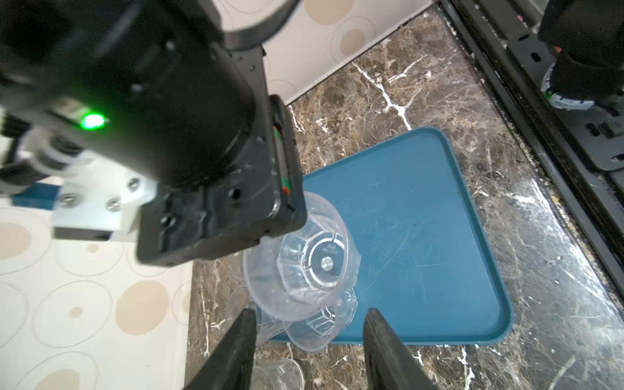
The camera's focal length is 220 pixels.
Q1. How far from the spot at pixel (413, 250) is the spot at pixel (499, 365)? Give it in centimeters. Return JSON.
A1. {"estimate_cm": 14}

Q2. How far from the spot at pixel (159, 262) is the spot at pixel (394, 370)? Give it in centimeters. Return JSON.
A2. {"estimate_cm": 9}

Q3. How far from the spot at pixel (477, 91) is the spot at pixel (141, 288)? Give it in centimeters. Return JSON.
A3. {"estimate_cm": 74}

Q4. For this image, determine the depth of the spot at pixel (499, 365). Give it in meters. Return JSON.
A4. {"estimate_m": 0.23}

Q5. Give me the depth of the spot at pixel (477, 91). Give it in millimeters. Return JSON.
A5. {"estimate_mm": 318}

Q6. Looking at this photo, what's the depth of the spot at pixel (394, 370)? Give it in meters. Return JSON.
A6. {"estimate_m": 0.06}

